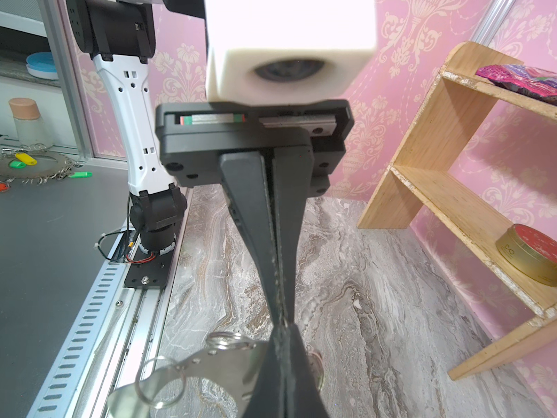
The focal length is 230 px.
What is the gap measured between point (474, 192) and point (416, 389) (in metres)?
0.500

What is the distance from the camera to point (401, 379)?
428 mm

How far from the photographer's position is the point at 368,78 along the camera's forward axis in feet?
2.198

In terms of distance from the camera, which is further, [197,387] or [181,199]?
[181,199]

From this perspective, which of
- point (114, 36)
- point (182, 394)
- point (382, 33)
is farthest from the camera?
point (382, 33)

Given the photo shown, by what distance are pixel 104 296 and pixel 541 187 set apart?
2.945 ft

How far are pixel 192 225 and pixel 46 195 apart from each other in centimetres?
32.4

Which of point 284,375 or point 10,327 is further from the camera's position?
point 10,327

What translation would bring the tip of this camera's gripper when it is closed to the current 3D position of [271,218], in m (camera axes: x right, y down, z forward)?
(-0.005, -0.044, 0.016)

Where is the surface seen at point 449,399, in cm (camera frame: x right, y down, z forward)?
(30.9, 32.0, 42.1)

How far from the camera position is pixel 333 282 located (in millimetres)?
555

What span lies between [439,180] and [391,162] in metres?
0.129

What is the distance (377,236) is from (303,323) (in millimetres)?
391

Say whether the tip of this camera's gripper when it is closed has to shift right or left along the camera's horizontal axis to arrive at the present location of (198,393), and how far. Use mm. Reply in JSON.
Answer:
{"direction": "left", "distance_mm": 117}

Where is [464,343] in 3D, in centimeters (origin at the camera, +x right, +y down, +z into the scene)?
(41.2, 27.8, 51.3)

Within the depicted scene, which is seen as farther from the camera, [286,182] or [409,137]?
[409,137]

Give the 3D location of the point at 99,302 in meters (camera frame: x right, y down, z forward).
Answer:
(-0.303, 0.148, 0.407)

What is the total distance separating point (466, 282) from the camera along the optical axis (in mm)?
631

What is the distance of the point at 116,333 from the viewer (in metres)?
0.382

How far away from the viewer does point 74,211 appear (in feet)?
1.737

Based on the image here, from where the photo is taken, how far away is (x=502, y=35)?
0.593m

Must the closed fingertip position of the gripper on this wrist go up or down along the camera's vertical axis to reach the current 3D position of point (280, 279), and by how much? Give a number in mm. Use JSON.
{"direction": "up", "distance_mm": 17}

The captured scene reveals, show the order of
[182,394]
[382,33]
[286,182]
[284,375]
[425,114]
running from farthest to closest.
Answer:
[382,33], [425,114], [182,394], [286,182], [284,375]

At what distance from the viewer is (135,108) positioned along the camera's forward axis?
0.357 m

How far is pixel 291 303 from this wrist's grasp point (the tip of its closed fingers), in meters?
0.018

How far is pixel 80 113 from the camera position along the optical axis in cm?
61.1

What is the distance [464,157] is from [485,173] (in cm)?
7.6
